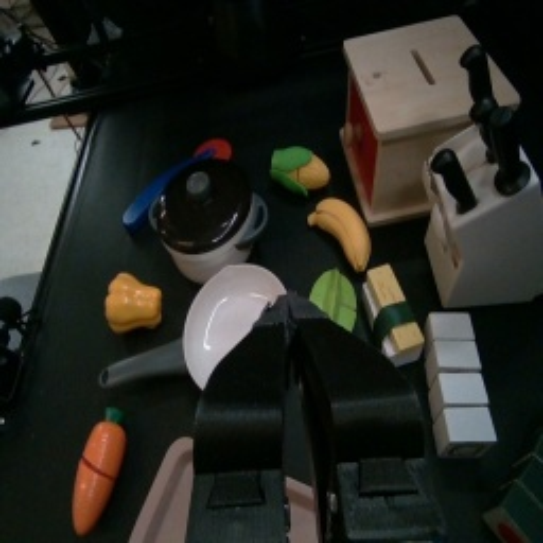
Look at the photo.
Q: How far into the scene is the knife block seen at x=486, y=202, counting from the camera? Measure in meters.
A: Approximately 0.266 m
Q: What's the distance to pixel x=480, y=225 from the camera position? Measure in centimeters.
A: Approximately 27.8 cm
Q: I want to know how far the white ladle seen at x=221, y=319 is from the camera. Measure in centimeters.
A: Approximately 36.9 cm
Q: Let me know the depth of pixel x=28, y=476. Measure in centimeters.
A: Approximately 32.0 cm
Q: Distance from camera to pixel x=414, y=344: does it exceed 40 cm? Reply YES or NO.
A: NO
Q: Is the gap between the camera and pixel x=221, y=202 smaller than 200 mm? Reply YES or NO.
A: NO
